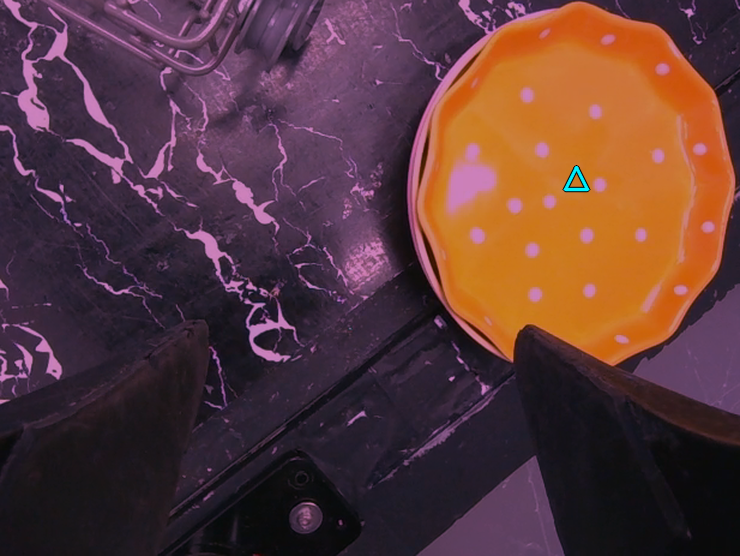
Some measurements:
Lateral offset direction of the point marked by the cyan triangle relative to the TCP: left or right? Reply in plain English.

Easy: right.

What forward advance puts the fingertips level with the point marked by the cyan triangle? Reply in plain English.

Around 14.5 cm forward.

